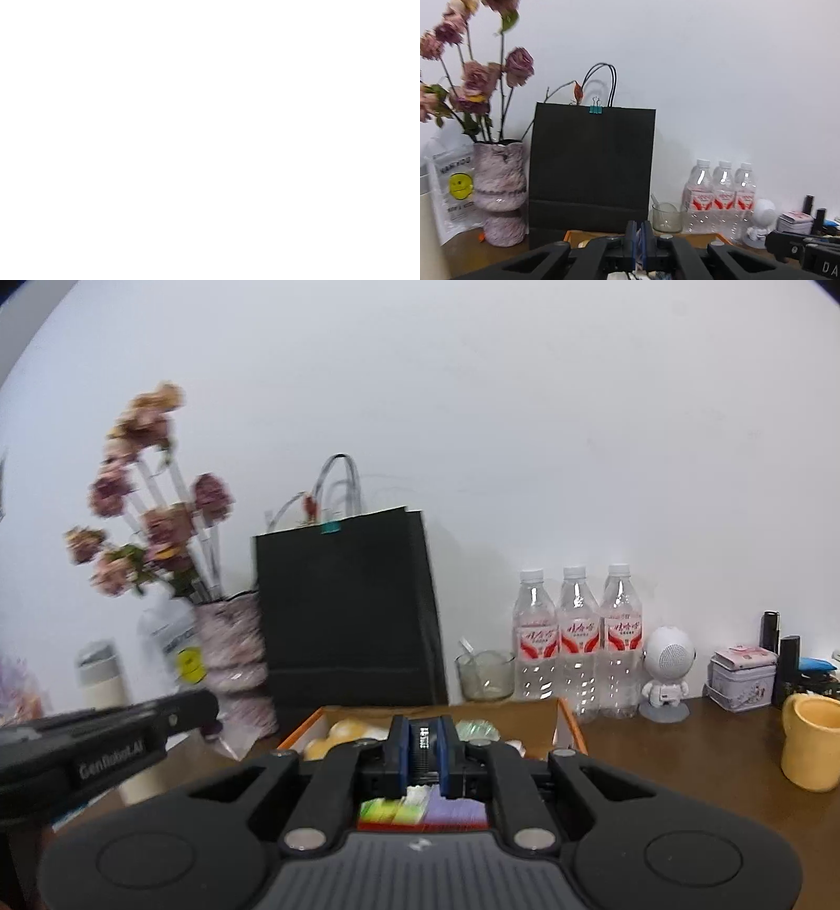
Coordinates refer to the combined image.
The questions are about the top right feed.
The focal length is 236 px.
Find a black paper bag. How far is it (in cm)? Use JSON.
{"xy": [593, 168], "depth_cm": 46.4}
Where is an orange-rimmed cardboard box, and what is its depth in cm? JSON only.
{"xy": [703, 236], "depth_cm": 49.5}
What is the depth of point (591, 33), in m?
0.512
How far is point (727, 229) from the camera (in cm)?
59.6
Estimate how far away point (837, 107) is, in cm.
60.9
